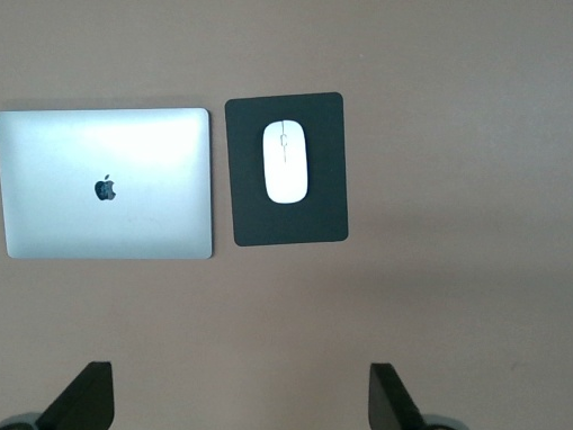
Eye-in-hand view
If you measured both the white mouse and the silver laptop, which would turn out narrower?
the white mouse
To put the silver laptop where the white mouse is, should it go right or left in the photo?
right
